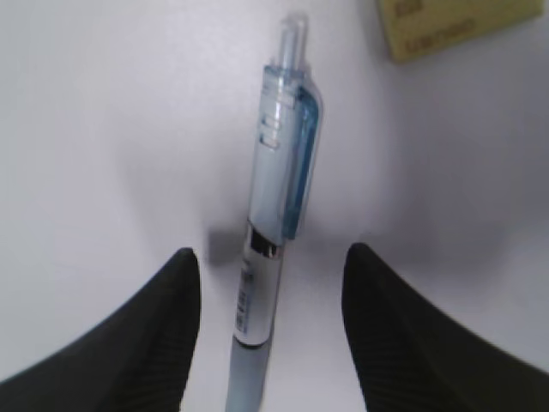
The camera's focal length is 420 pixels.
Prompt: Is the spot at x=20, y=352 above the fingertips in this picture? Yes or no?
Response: No.

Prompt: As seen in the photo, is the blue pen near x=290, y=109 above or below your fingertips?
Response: Above.

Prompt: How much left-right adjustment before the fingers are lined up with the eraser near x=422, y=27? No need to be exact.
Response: Right: 3cm.

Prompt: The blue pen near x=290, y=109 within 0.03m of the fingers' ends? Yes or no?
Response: No.

